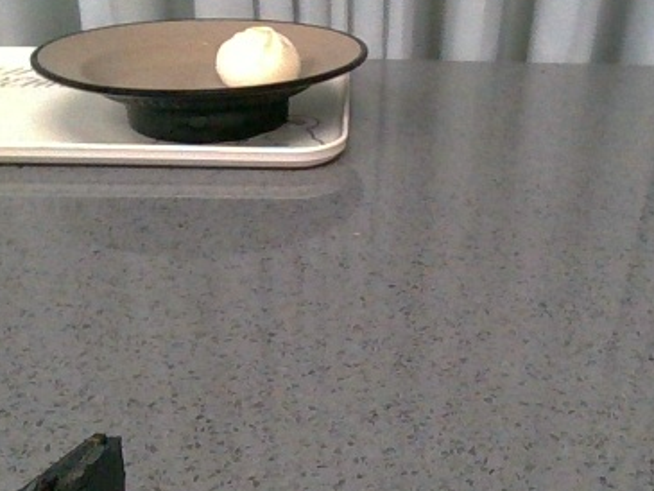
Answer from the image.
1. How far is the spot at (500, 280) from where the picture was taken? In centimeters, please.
The camera is 31.9cm from the spot at (500, 280).
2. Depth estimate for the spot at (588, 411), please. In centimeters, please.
Its depth is about 23.6cm.
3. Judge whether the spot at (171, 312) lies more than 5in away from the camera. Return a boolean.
true
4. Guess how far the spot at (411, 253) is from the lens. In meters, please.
It's about 0.343m away.
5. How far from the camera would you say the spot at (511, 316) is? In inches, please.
About 11.4in from the camera.
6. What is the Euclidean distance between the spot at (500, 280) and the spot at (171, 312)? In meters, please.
Approximately 0.145m.
